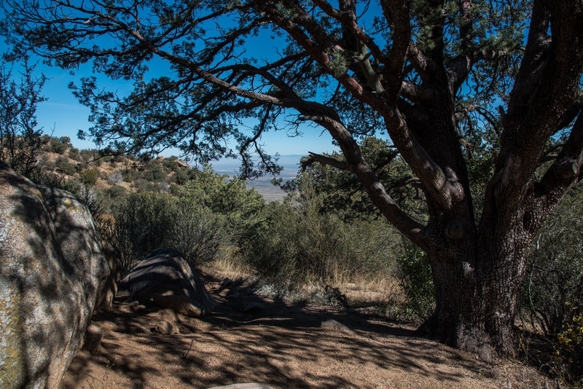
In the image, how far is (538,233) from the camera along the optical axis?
4.45m

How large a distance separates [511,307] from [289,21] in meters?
4.15

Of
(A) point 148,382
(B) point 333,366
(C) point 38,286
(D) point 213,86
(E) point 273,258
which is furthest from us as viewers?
(E) point 273,258

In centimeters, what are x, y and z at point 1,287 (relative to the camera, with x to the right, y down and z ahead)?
(-158, 51, 184)

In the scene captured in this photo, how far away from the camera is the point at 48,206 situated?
284cm

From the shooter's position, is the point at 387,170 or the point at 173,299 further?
the point at 387,170

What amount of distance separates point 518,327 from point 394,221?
2.03 meters

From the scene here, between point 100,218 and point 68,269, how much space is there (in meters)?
6.81

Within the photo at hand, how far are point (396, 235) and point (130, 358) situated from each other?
9687mm

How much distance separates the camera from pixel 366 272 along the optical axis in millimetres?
10484

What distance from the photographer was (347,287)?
9.59m

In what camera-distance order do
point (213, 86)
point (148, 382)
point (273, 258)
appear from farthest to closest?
1. point (273, 258)
2. point (213, 86)
3. point (148, 382)

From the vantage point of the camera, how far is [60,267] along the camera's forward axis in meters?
2.28

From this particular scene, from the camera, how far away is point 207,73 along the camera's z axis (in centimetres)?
430

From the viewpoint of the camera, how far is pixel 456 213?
4.22 meters

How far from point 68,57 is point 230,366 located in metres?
5.12

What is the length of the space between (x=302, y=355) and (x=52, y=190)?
2.89 m

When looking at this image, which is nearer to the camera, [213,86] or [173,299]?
[173,299]

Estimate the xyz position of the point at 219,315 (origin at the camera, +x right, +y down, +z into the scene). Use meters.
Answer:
(-1.25, 2.10, 5.89)

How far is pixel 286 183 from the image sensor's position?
6727mm

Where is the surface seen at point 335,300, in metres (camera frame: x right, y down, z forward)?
(0.99, 2.39, 7.61)

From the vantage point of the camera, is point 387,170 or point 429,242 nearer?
point 429,242

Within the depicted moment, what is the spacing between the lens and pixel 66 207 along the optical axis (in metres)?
3.00
